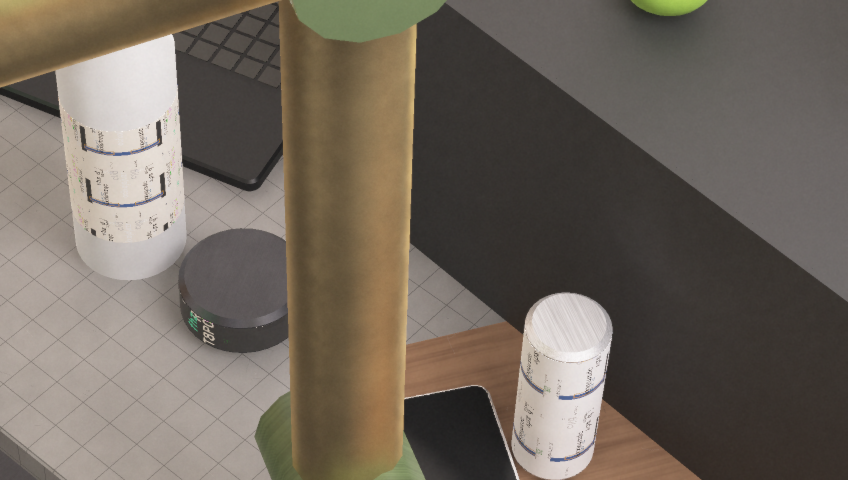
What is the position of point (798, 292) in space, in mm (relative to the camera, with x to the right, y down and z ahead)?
(211, 30, 1347)

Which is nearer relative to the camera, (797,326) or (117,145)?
(797,326)

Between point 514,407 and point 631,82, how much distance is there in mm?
260

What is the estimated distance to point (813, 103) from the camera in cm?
141.2

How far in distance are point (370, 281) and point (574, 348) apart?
10.92 inches

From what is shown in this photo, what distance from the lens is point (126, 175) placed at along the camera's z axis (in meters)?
1.542

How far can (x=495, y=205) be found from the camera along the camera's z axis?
5.054ft

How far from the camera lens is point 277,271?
5.212 ft

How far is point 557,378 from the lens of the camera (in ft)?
4.736

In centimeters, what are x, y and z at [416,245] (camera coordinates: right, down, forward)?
(-0.5, 0.4, 164.8)

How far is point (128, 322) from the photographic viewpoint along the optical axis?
5.253 feet

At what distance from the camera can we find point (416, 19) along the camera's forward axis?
1031 mm

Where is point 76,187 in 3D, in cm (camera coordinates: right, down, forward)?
(-22.8, -3.4, 157.1)

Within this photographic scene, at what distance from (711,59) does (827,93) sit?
7.2cm

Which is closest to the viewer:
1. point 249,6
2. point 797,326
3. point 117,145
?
point 249,6

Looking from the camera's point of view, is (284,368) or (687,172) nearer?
(687,172)

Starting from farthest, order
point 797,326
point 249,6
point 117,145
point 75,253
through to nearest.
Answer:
point 75,253 > point 117,145 > point 797,326 > point 249,6

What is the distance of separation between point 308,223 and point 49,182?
0.563 metres

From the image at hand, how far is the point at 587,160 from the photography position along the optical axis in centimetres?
143.3

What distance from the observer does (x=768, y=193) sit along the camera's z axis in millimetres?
1366

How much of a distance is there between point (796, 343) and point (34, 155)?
0.595 m

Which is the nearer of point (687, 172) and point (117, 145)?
point (687, 172)

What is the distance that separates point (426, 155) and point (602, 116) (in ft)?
0.659
